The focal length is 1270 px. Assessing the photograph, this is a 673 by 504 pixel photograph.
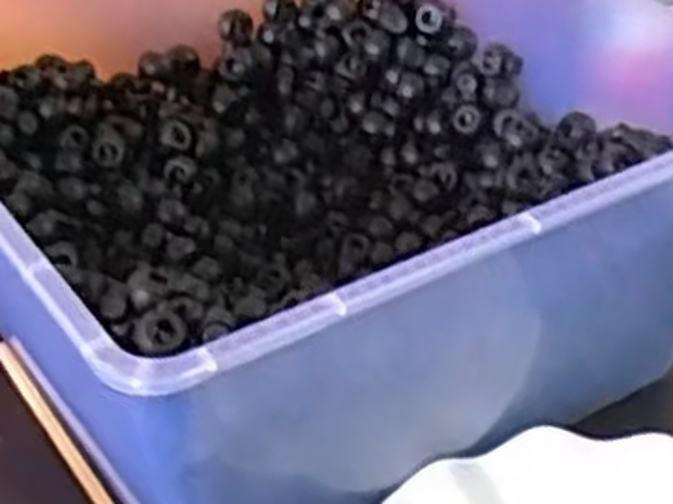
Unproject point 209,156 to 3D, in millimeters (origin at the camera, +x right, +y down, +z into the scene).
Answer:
(-62, -46, 627)

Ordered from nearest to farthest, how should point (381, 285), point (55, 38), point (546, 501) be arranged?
1. point (381, 285)
2. point (546, 501)
3. point (55, 38)

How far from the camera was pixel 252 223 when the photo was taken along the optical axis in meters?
0.613

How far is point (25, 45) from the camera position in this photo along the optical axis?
0.607 meters

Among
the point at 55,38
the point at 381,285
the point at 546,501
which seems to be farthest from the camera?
the point at 55,38

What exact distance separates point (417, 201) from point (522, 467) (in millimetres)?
160

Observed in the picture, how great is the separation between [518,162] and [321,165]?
0.103m

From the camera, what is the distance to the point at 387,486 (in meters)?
0.486

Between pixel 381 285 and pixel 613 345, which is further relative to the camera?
pixel 613 345

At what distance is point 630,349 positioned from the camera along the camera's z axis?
21.13 inches

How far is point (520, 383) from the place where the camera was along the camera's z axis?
50.5 centimetres

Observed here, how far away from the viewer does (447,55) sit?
0.648m

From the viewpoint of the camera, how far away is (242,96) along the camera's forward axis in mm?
651

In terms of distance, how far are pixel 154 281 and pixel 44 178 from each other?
13.0cm

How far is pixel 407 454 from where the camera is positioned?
48.7cm

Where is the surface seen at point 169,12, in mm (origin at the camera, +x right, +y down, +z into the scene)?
(-83, -120, 646)

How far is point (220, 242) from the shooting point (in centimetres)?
59.5

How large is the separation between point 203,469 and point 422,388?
0.093 metres

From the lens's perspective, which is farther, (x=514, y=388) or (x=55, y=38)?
(x=55, y=38)

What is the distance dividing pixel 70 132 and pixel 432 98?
0.585ft

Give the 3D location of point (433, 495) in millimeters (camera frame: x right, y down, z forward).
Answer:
(38, 95, 488)

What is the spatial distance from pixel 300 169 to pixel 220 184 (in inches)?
1.65
